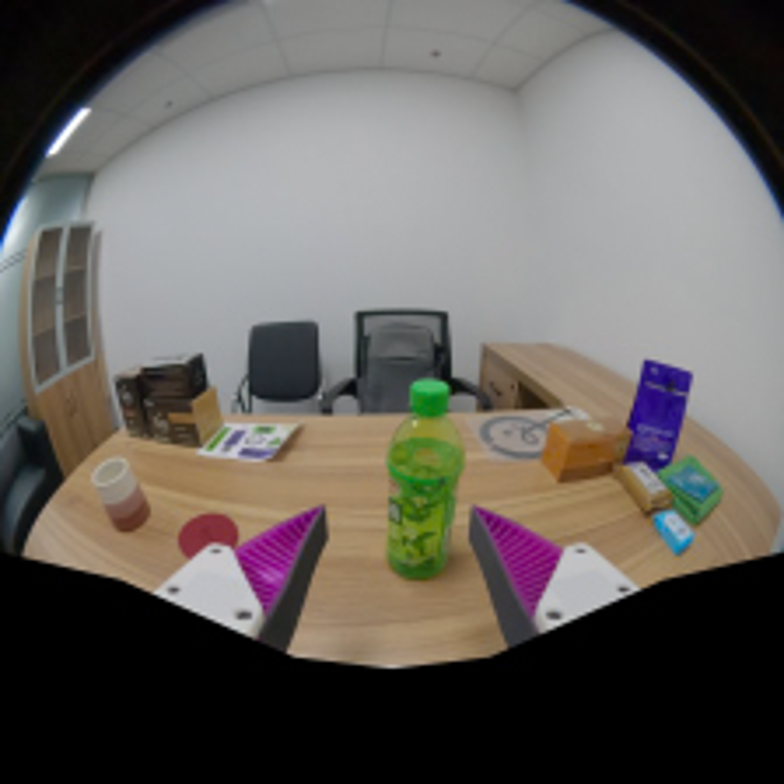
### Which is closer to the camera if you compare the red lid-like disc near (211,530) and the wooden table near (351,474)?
The red lid-like disc.

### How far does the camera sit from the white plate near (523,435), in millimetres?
541 millimetres.

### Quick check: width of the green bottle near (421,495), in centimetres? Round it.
5 centimetres.

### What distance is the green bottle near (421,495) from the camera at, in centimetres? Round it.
22 centimetres.

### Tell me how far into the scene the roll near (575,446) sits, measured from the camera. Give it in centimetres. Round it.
38 centimetres.

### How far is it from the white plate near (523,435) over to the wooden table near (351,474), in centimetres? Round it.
33 centimetres.

